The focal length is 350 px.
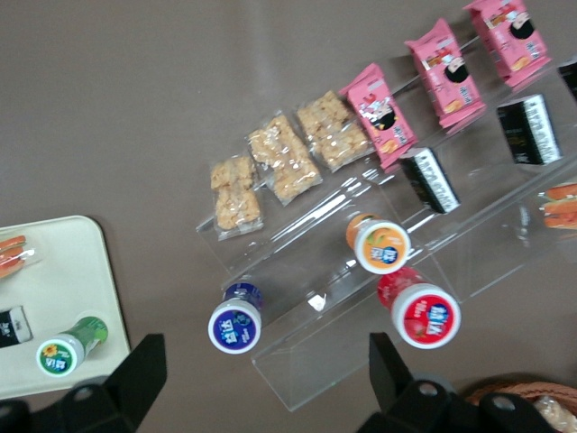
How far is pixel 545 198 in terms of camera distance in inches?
14.30

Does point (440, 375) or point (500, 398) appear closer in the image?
point (500, 398)

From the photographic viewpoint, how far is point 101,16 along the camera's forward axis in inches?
19.25

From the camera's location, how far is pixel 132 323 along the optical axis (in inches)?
21.42

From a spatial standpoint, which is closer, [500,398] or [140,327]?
[500,398]

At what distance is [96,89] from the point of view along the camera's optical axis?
1.643 feet

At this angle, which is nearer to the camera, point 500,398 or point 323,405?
point 500,398

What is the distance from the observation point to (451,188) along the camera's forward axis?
375 millimetres

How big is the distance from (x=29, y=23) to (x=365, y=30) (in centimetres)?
47.8

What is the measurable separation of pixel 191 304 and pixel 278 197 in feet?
0.732

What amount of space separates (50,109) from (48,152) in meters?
0.063

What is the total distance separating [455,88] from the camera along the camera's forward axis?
17.16 inches

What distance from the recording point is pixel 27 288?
0.535 meters

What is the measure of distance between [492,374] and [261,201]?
0.461m

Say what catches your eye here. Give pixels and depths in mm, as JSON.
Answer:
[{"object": "tray", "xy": [77, 262], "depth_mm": 530}]

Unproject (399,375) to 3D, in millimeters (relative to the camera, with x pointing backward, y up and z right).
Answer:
(-105, -48, 33)

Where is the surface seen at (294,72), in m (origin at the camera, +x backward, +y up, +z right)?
(-0.497, 0.207, 0.003)

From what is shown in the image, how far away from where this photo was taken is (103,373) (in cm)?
55.0
